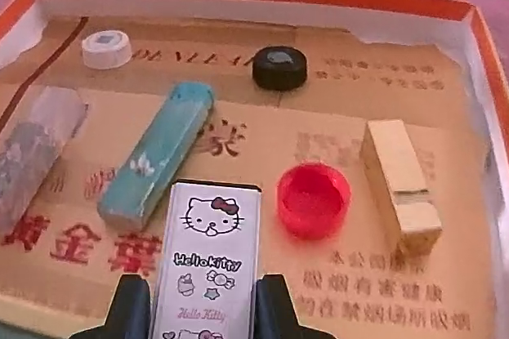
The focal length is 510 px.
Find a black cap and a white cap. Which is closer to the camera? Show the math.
Black cap: pixel (281, 67), depth ≈ 25.9 cm
White cap: pixel (106, 50), depth ≈ 28.7 cm
Compare the depths: 25.9 < 28.7
Answer: black cap
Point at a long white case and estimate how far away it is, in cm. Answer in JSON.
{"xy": [203, 319], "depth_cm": 11.4}
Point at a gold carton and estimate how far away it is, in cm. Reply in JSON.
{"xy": [403, 189], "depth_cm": 19.1}
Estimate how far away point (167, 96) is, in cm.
25.0
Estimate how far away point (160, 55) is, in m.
0.300
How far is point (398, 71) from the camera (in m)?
0.269
